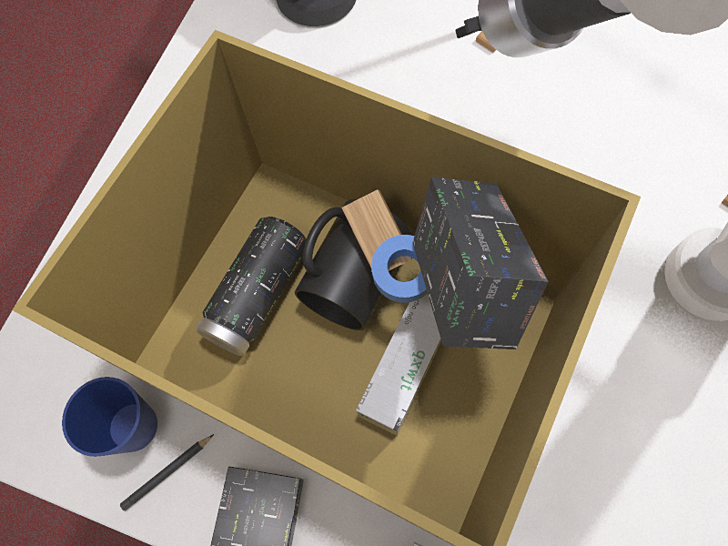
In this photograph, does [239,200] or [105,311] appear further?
[239,200]

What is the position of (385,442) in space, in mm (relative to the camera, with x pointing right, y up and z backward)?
(22, -176, -644)

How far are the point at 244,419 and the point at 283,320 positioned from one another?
0.373 ft

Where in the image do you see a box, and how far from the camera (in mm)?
(476, 266), 445 mm

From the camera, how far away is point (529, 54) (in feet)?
1.75

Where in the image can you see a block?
(373,225)

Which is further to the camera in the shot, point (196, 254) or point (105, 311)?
point (196, 254)

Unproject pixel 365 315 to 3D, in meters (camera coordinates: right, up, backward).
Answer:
(0.001, -0.043, -0.636)

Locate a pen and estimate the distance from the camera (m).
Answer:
[164, 473], 0.635 m

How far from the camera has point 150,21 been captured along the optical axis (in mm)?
1908

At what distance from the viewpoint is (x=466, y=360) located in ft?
2.21

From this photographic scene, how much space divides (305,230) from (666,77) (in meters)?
0.50

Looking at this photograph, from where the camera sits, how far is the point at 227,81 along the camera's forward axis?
61.6 centimetres

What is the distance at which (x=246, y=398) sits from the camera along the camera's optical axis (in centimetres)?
66.6

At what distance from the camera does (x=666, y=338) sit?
26.65 inches

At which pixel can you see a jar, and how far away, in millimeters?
(252, 285), 646 millimeters

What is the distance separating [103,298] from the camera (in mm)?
574

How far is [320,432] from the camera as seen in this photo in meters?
0.65

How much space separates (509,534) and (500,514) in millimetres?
22

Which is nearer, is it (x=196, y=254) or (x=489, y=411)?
(x=489, y=411)

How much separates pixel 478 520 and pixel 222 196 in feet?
1.42
